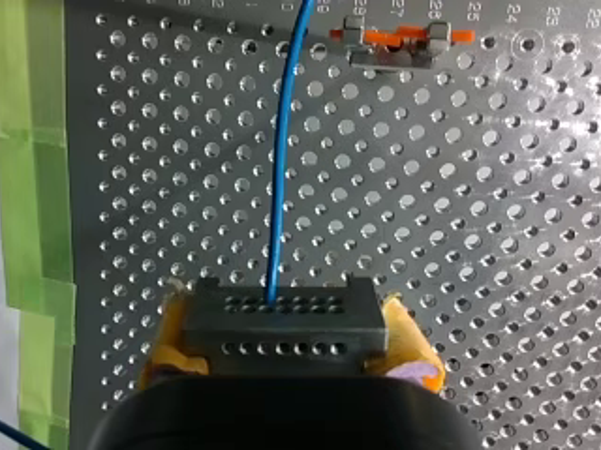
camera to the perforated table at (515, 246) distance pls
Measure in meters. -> 0.336 m
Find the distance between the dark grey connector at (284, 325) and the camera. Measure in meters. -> 0.124 m
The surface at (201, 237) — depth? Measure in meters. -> 0.359 m
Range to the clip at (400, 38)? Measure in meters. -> 0.167 m
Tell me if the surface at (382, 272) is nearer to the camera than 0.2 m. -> No
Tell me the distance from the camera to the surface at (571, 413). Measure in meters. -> 0.354 m
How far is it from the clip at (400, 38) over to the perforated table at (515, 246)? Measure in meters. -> 0.206 m
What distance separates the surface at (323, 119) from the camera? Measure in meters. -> 0.331 m
